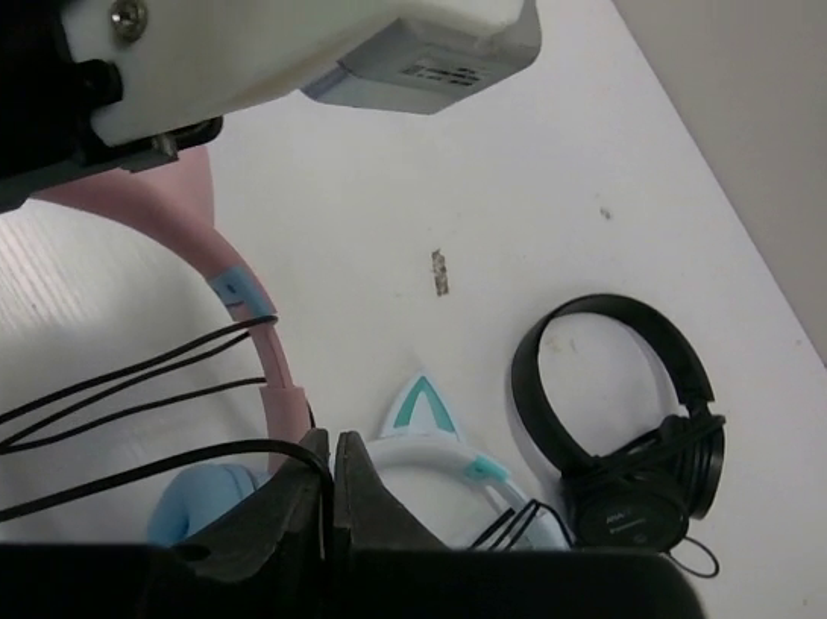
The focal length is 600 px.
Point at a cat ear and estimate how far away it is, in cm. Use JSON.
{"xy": [421, 413], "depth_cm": 33.7}
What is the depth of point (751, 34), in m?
0.447
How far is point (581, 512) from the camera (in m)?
0.359
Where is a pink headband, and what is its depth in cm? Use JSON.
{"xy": [164, 204], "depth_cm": 19.6}
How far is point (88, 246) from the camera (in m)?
0.306
